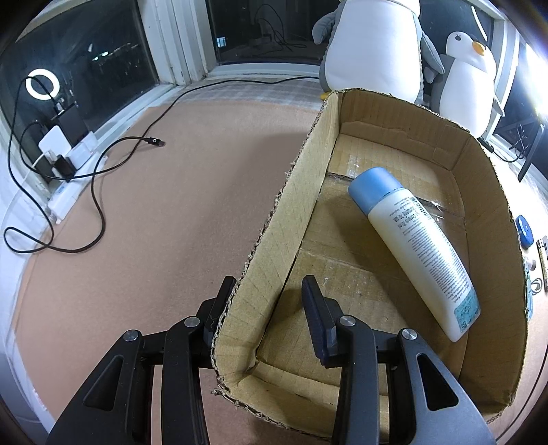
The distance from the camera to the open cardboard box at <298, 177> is 4.4 inches.
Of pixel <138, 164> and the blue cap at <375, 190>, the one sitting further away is pixel <138, 164>.
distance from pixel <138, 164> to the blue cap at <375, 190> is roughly 10.8 inches
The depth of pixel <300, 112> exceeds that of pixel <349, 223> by 4.3 inches.
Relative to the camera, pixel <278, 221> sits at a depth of 3.9 inches.
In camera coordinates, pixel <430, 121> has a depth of 6.2 inches.
